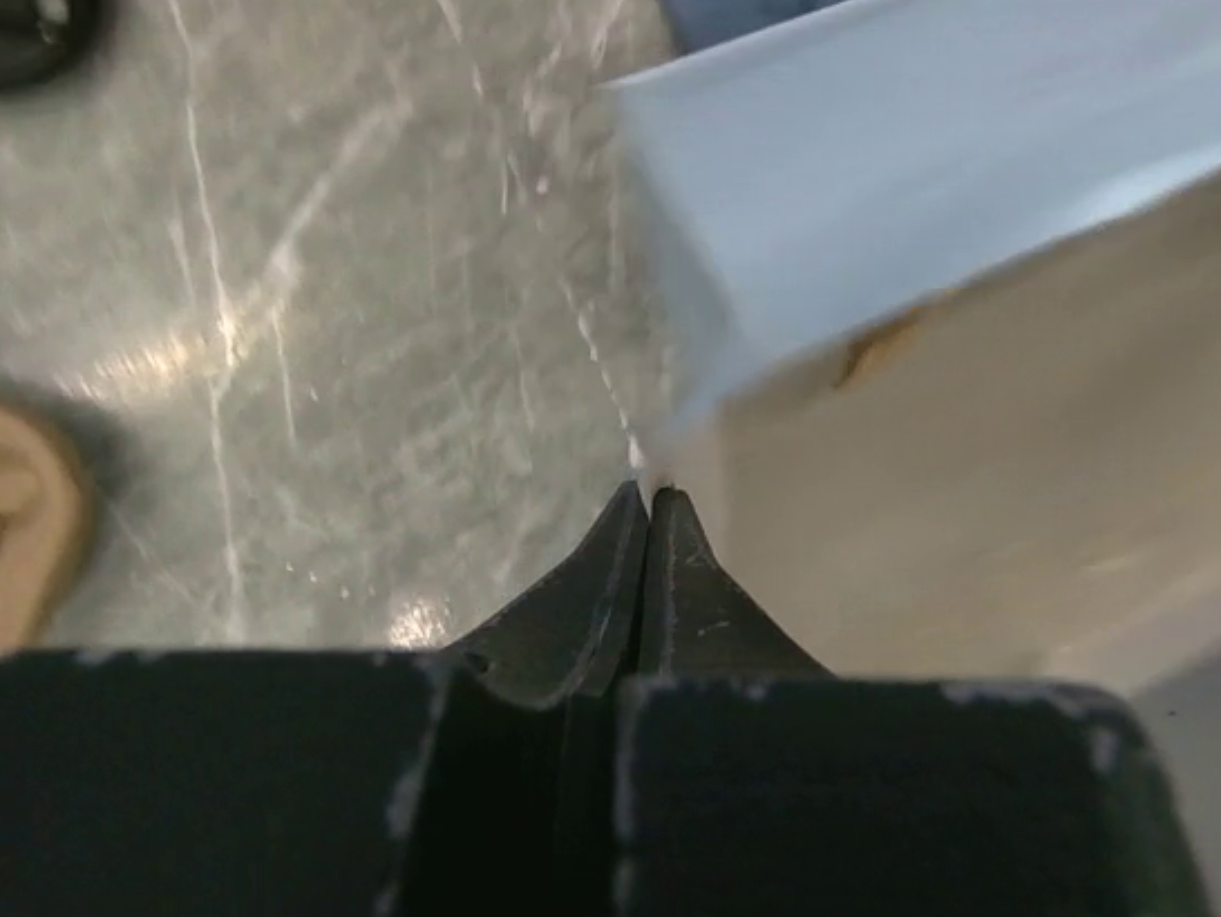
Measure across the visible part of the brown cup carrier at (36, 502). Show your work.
Actual size: about 7.5 cm
Edges: (36, 421), (36, 634)
Apparent size = 634 - 421 = 213 px
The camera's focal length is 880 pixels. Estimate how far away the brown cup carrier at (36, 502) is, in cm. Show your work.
Depth = focal length * actual size / apparent size = 880 * 7.5 / 213 = 31.0 cm
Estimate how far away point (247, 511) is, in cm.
37.8
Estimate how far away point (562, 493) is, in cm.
42.5
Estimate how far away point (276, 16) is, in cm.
38.3
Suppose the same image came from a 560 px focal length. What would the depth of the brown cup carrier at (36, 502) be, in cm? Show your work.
Depth = focal length * actual size / apparent size = 560 * 7.5 / 213 = 19.7 cm
